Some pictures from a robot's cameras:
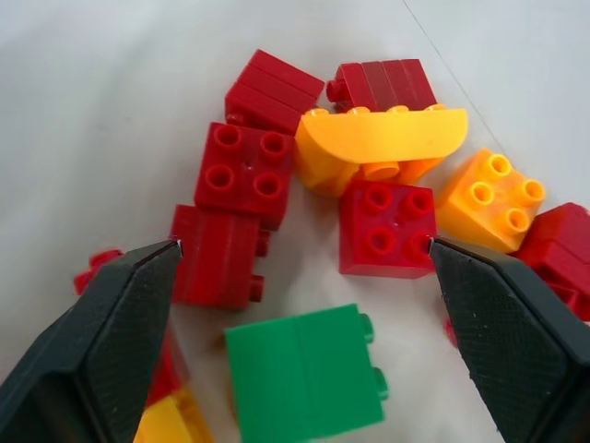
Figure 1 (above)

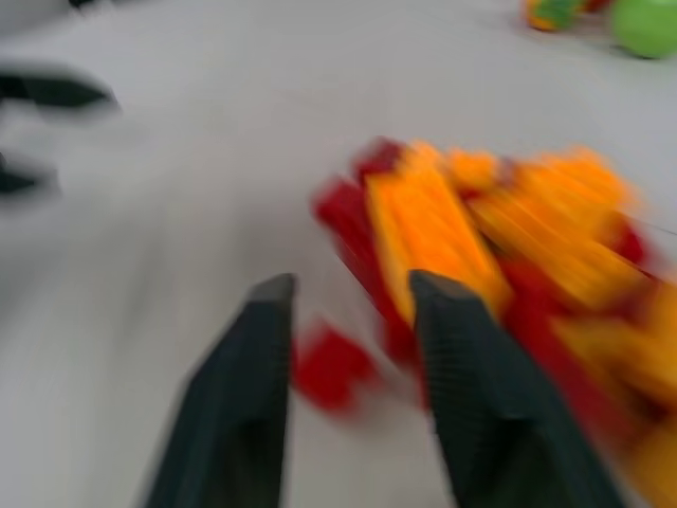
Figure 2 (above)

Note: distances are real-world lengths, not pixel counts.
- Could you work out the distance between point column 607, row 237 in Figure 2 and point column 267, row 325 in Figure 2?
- 7.6 inches
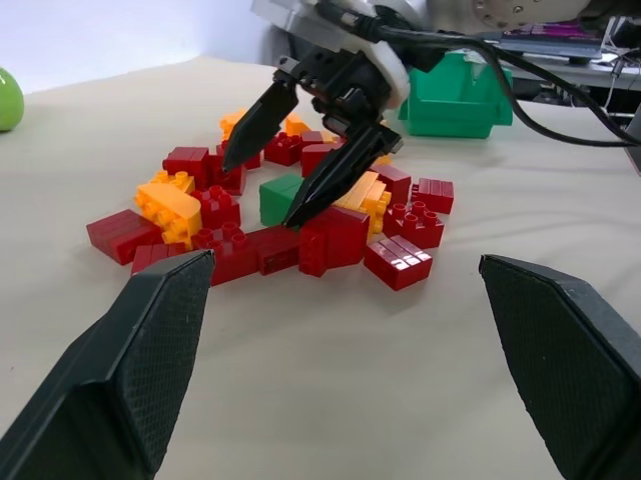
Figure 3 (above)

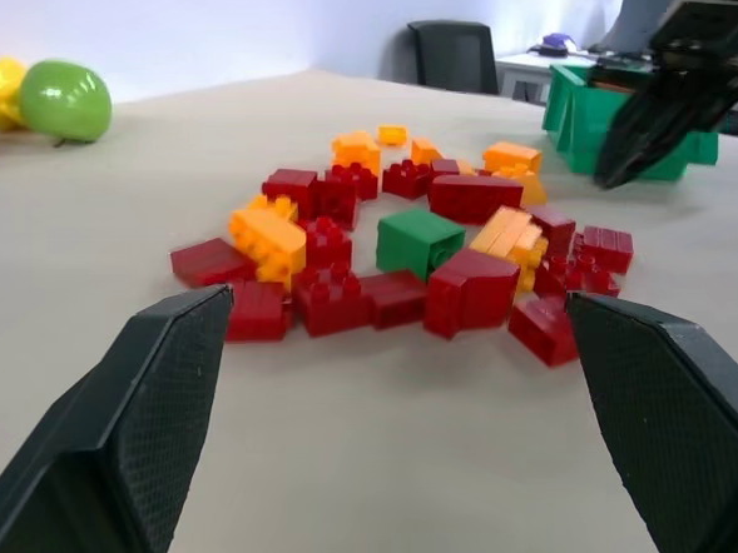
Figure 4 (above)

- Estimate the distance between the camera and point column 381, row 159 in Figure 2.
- 9.6 inches
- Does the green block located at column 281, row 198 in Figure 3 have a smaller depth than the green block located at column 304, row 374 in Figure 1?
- no
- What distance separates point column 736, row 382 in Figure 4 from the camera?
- 2.6 inches
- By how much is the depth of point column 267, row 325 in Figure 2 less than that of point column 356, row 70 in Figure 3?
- 6.0 inches
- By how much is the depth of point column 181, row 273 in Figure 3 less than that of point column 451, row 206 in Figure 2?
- 4.6 inches
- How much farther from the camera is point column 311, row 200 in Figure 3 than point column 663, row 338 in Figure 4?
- 6.3 inches
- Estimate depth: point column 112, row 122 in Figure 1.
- 5.9 inches
